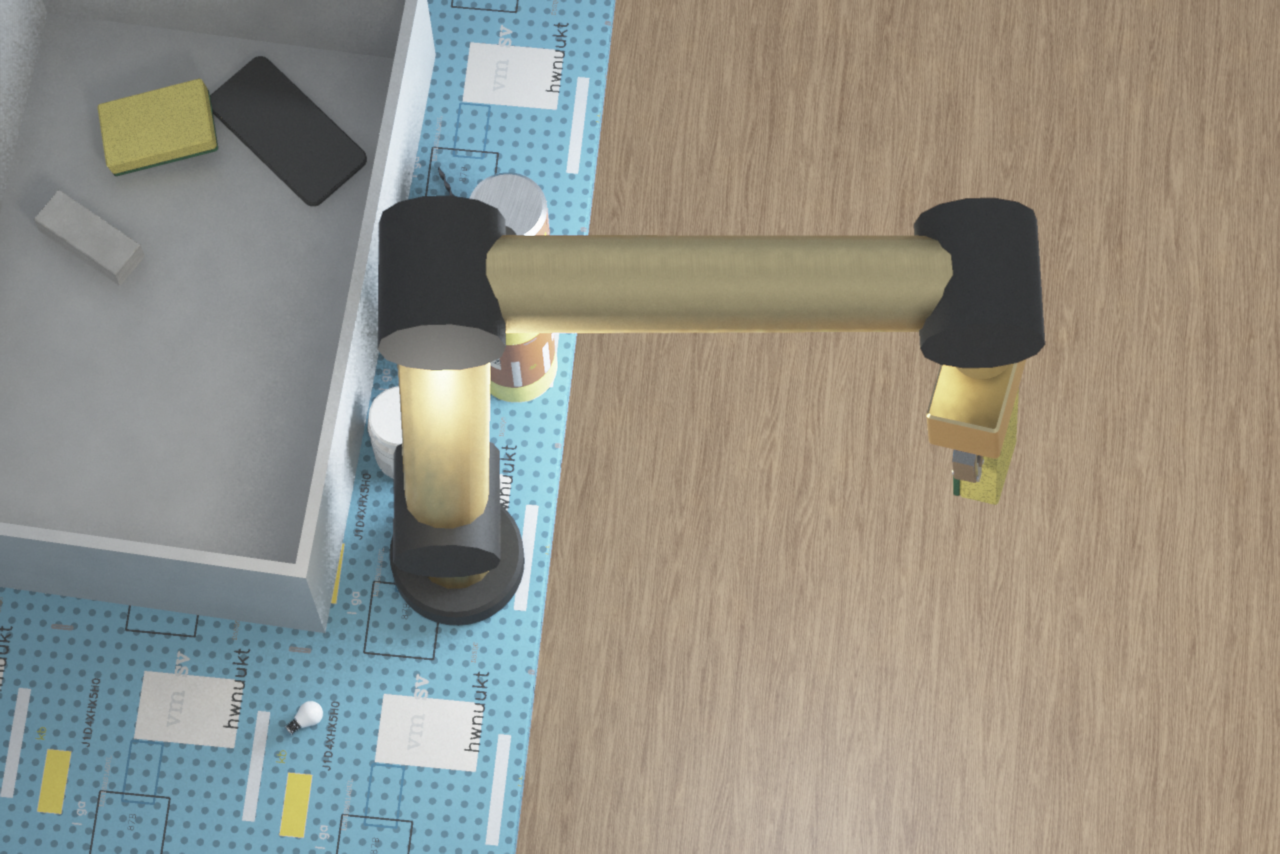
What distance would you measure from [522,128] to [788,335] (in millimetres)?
957

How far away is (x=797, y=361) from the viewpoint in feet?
13.741

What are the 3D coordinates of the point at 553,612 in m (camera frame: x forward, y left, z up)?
(4.081, 0.104, -0.224)

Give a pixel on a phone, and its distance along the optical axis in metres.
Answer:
[287, 131], 3.298 metres

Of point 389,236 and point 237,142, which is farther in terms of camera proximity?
point 237,142

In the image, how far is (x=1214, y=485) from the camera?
412.6 cm

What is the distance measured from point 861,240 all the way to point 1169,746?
1621 mm

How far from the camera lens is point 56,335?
10.620 feet

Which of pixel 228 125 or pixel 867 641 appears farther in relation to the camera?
pixel 867 641

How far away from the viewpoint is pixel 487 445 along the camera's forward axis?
2834 millimetres

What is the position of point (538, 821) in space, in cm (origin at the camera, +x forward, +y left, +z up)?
(399.4, 12.0, -46.5)

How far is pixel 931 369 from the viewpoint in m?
4.182

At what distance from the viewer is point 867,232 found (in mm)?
4246

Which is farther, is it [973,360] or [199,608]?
[199,608]

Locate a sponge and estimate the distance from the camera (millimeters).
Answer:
(157, 127), 3272 millimeters

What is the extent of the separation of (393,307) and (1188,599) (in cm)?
183.2

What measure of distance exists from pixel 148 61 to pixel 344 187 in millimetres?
240

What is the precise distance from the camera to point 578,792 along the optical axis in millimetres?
4005

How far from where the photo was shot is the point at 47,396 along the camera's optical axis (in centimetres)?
321.6
